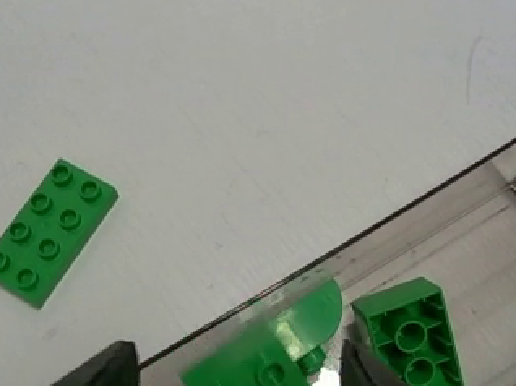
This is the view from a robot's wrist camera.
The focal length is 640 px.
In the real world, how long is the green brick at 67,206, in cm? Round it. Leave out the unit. 6
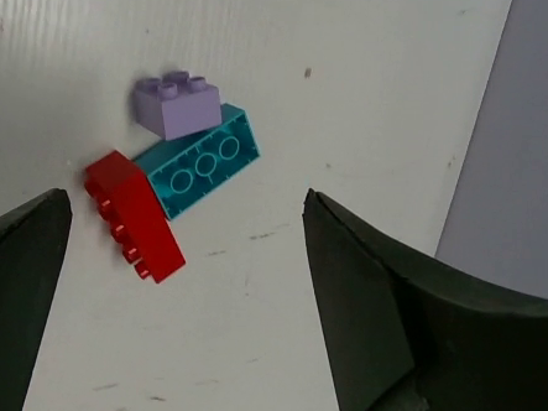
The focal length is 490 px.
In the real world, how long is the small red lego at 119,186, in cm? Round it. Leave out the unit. 7
